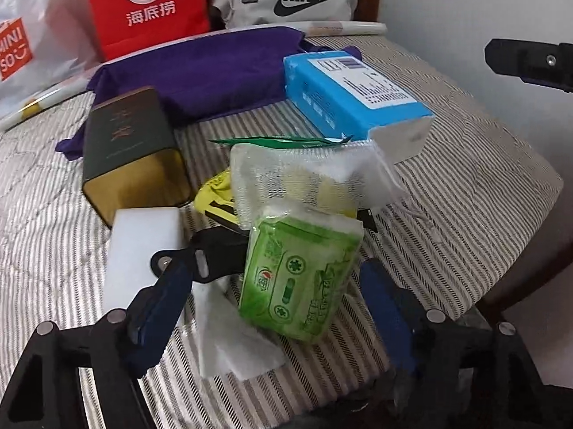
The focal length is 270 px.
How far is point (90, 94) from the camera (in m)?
0.375
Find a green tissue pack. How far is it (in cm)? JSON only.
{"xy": [303, 249], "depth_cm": 12.8}
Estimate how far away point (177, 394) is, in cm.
12.5
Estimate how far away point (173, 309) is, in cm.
8.8
